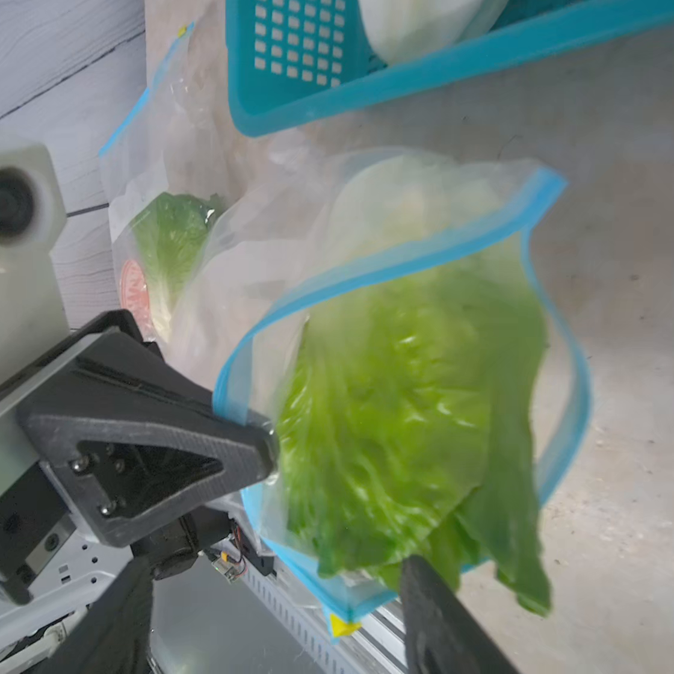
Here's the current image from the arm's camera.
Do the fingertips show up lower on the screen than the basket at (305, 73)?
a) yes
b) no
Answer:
a) yes
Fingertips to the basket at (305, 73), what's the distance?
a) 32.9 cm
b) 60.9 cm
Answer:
a) 32.9 cm
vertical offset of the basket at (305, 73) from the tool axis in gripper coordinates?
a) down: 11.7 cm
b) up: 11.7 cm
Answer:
b) up: 11.7 cm
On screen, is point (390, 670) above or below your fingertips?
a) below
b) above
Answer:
a) below
